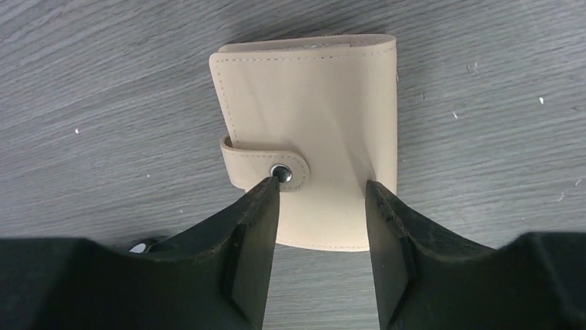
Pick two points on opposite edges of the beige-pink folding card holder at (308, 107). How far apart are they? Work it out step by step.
True size ≈ 7.7 cm
Opposite edges: (221, 149), (396, 141)
Size in pixels = sqrt((396 - 221)^2 + (149 - 141)^2) = 175 px
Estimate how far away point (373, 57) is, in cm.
11.8
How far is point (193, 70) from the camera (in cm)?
15.6
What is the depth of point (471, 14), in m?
0.13
